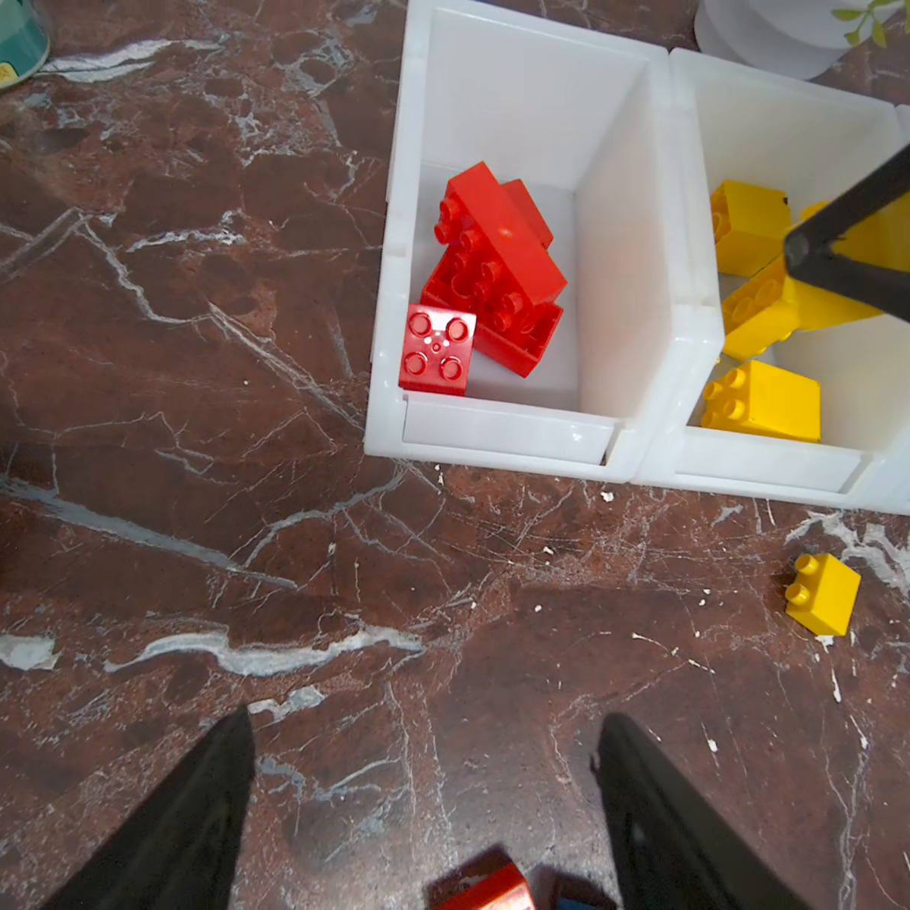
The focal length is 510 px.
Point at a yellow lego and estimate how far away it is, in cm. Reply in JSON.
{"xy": [823, 592], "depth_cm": 24.7}
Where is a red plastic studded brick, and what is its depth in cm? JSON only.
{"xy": [439, 330], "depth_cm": 22.3}
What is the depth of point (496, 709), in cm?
22.3
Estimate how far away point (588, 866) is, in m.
0.212
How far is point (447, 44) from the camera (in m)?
0.231
